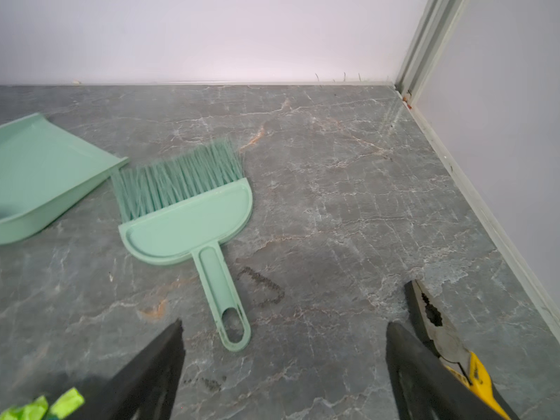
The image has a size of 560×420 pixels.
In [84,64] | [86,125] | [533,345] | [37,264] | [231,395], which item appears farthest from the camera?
[84,64]

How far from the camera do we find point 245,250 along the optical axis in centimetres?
21.3

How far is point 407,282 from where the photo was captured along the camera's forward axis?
0.661 feet

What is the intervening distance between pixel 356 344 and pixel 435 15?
419 millimetres

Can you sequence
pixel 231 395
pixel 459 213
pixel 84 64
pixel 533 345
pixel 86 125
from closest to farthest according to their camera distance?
1. pixel 231 395
2. pixel 533 345
3. pixel 459 213
4. pixel 86 125
5. pixel 84 64

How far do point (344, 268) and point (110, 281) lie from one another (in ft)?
0.636

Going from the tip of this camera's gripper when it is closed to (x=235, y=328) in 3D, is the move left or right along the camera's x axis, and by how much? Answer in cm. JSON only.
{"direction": "left", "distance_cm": 3.4}

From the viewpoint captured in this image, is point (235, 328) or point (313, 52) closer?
point (235, 328)

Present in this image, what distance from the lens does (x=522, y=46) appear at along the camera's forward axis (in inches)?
9.53

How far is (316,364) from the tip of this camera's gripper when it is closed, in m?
0.093

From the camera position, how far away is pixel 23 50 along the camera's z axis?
33.2 centimetres

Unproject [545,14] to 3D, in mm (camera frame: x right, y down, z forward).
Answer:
(262, -180, 219)

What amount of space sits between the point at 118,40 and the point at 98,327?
361mm

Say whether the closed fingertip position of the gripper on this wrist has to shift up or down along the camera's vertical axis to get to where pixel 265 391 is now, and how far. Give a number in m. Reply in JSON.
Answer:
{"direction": "down", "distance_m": 0.064}

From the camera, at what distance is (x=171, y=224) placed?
0.219 m

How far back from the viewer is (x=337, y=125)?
31.5 cm

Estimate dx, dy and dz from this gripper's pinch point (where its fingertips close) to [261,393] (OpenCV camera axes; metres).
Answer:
(-0.013, 0.065, 0.063)

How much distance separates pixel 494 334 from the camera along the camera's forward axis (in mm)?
182

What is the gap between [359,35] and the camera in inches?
14.11

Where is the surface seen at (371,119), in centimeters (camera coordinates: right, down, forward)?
(12.9, -11.9, 32.4)

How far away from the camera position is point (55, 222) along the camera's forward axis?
222 millimetres

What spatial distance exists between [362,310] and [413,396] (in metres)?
0.112

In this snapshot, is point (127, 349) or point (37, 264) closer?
point (127, 349)

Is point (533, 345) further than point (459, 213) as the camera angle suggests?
No

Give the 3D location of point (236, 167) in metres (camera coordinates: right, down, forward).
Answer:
(-0.046, -0.043, 0.254)

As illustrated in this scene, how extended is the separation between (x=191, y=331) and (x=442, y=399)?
0.527 ft

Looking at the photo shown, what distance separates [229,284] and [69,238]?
152 millimetres
